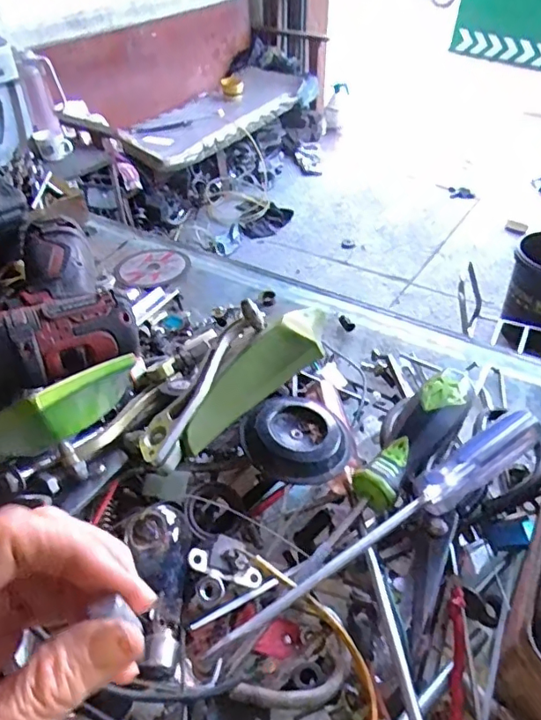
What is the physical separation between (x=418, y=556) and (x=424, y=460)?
2.22 inches

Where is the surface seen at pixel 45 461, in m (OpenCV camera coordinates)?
(-0.133, 0.060, 0.319)

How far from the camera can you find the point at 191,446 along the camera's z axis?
325 mm

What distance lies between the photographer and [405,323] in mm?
490

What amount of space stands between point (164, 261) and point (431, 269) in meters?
2.19

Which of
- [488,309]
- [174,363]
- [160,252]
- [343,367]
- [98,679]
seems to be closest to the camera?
[98,679]

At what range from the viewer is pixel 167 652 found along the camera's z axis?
26.0 centimetres

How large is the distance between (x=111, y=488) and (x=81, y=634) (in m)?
0.16

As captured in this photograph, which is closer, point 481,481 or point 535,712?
point 535,712

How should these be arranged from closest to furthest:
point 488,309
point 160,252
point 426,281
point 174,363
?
point 174,363, point 160,252, point 488,309, point 426,281

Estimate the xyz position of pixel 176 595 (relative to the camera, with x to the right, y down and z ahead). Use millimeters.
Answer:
(-50, 125, 285)

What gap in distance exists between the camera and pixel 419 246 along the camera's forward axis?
2.70 m

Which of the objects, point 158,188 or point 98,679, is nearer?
point 98,679

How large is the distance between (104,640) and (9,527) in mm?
47

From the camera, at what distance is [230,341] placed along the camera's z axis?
1.202 ft

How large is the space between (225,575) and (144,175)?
9.017 ft

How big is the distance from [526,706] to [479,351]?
0.28m

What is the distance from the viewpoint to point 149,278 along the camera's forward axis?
0.56 m

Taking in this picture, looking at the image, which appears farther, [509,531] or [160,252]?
[160,252]

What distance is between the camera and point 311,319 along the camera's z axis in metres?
0.40

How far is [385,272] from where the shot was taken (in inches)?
99.33

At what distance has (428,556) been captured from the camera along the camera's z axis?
0.29m

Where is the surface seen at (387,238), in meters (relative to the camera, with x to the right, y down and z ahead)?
(0.597, -0.620, 2.754)
